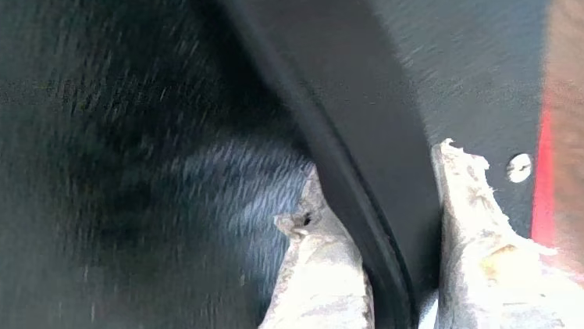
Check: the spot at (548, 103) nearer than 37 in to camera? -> Yes.
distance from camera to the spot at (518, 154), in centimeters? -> 40.2 cm, roughly.
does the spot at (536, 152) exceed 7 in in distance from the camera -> Yes.
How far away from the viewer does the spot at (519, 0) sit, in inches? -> Depth: 14.1 in.
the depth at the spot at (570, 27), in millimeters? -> About 380 mm from the camera.
